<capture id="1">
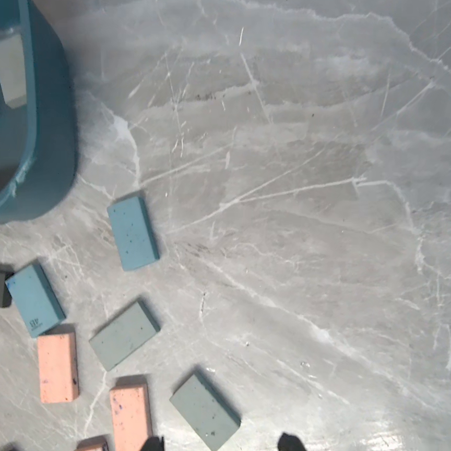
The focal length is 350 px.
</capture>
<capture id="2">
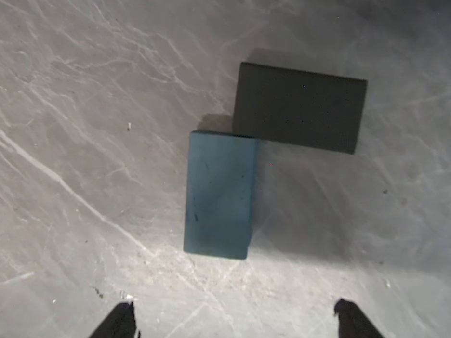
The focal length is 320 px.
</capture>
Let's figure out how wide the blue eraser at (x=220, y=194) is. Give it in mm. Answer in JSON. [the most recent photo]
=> {"answer_mm": 25}
